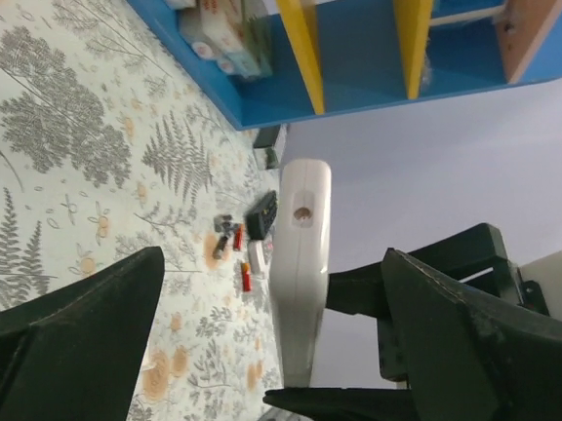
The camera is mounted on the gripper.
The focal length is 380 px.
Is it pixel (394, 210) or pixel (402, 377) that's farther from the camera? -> pixel (394, 210)
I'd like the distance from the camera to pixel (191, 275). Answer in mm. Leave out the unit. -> 414
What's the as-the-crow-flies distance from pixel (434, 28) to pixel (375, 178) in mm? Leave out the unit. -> 382
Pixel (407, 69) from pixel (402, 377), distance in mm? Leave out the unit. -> 417
